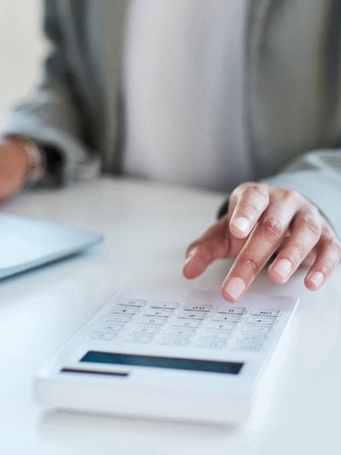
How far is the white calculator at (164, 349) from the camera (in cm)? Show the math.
Edge pixels: (36, 398), (296, 298)
Actual span ≈ 14.5 cm
Span in the image = sqrt((296 - 36)^2 + (398 - 298)^2) = 279 px
Focal length ≈ 840 px
Depth = focal length * actual span / span in the image = 840 * 14.5 / 279 = 43.7 cm
